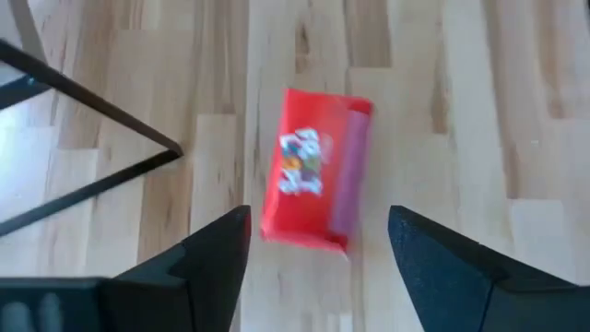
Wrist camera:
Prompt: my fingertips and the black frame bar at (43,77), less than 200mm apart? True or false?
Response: True.

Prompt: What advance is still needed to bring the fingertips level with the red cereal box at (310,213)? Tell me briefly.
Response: The red cereal box at (310,213): 15mm.

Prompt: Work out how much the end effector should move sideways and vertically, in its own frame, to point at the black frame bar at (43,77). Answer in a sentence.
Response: It's 114mm left and 49mm up.

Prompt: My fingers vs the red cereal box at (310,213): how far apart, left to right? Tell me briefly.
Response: 5mm left, roughly.

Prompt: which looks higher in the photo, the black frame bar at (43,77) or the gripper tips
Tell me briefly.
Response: In the photo, the black frame bar at (43,77) appears higher than the gripper tips.

